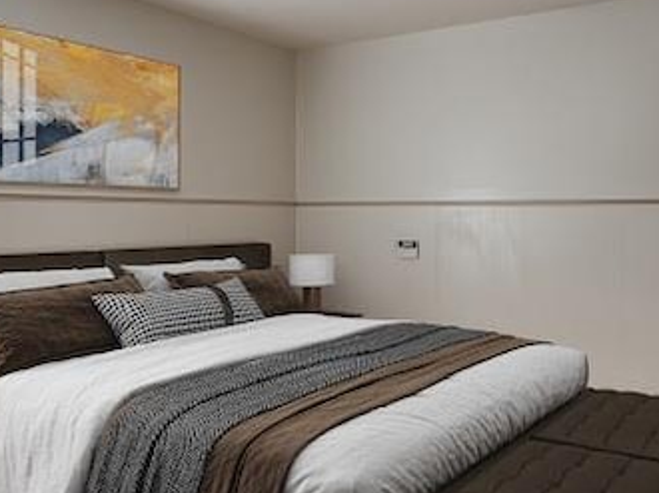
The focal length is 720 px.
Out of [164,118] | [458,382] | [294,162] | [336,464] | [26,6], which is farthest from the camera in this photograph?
[294,162]

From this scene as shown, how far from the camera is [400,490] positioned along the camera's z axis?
2.21 metres

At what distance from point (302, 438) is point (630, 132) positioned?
10.2 feet

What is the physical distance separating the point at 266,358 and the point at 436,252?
2.30 meters

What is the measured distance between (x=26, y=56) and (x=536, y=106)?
3.08m

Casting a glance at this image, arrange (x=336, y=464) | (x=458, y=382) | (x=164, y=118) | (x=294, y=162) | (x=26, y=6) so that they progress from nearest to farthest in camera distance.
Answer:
(x=336, y=464) → (x=458, y=382) → (x=26, y=6) → (x=164, y=118) → (x=294, y=162)

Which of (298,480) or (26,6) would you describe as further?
(26,6)

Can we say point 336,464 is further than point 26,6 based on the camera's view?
No

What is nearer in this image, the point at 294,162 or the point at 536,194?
the point at 536,194

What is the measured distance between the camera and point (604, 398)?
326 centimetres

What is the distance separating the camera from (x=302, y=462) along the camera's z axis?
220cm

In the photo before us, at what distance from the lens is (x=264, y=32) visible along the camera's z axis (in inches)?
210

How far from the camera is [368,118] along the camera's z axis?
554cm

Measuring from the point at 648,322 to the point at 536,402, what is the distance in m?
1.78

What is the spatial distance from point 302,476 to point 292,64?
14.1ft

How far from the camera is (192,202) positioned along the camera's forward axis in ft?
16.6

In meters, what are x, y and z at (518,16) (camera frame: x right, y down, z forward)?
(1.29, -1.57, 4.73)

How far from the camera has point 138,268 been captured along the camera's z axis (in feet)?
14.4

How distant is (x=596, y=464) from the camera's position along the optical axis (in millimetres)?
2454

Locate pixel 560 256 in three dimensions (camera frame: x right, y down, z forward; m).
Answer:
(1.53, 0.07, 4.67)

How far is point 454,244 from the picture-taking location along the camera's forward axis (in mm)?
5152

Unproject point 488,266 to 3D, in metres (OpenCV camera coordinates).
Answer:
(1.12, 0.14, 5.00)

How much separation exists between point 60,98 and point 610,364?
366 cm
